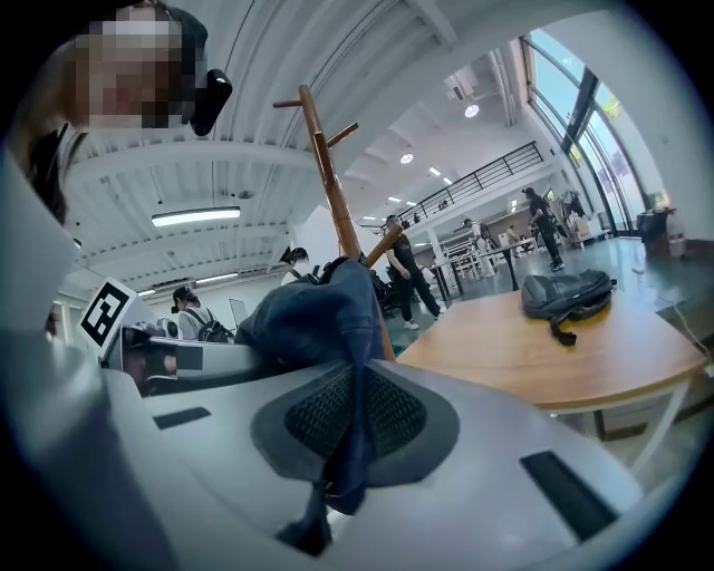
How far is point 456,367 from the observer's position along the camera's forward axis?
0.497m

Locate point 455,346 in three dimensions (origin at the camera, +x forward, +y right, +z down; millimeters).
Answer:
(635, 413, 282)

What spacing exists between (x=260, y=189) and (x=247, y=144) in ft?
2.862

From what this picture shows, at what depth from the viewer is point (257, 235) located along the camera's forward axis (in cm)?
310.8

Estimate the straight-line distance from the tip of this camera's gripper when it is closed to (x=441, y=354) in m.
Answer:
0.674

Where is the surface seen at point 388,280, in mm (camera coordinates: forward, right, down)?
(4579, 817, -1)

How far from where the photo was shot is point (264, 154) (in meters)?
1.424

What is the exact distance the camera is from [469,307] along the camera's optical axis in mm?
1032

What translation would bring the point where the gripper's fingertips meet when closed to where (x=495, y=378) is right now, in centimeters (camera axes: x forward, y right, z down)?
(25.4, 39.7, 22.7)

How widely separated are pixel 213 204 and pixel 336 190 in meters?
2.873

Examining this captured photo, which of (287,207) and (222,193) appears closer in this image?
(222,193)

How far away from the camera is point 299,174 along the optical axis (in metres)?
2.125

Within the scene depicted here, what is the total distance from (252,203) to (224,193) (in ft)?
1.725

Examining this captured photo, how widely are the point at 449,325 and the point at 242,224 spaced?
3.613 meters

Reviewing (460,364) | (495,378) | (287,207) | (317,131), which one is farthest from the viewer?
(287,207)

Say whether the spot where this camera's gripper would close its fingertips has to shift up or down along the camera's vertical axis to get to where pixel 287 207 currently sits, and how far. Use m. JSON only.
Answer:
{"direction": "up", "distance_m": 1.417}

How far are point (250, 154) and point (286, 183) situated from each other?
0.887m

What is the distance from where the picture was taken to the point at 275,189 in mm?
2238

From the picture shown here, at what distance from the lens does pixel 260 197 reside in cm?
230.1

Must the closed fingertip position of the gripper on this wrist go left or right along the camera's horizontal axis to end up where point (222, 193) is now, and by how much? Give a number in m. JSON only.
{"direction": "left", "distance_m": 1.912}

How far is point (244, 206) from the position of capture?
233.8 centimetres

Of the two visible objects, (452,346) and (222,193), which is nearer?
(452,346)

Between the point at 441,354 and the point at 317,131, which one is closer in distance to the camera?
the point at 317,131

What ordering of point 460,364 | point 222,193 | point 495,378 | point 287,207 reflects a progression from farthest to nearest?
point 287,207 > point 222,193 > point 460,364 > point 495,378

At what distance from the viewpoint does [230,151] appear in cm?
118.9

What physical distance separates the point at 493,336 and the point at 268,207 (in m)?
3.380

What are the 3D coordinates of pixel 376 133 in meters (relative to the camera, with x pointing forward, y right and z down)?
(1.468, 0.187, -1.590)
